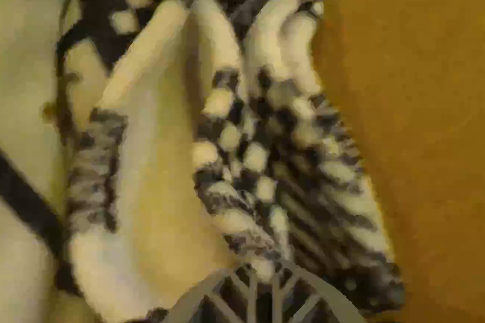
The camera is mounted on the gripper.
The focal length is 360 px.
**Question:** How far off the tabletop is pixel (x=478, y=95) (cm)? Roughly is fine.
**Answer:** 0 centimetres.

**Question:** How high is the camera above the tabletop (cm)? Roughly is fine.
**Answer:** 19 centimetres.

